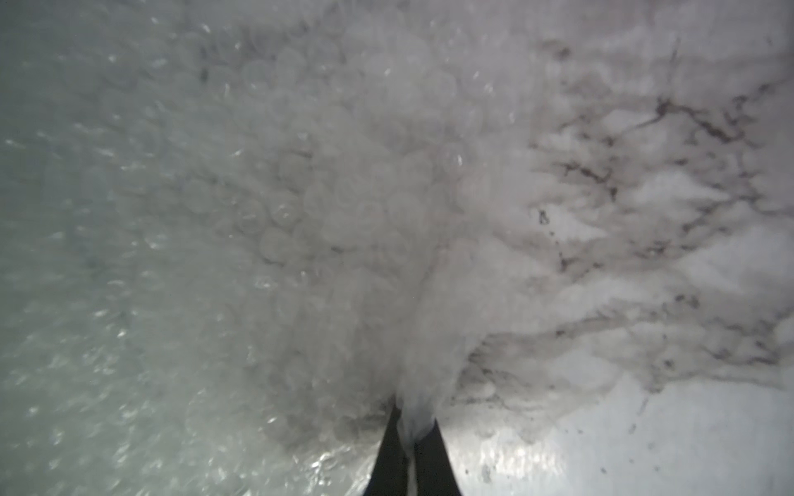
Input: left or right of the gripper, the bubble wrap at pixel (334, 193)?
A. left
B. right
Output: A
Input: Along the approach axis only, how far from the fingertips to the bubble wrap at pixel (334, 193)?
A. 2 cm
B. 4 cm
Output: A
